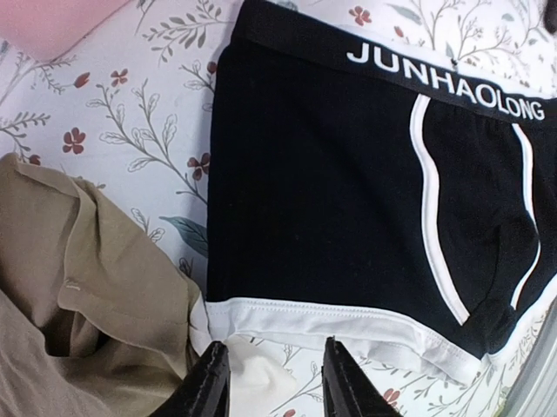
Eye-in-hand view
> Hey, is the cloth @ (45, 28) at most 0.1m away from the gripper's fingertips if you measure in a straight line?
no
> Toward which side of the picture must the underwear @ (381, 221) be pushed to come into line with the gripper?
left
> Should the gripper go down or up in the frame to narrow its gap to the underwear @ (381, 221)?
up
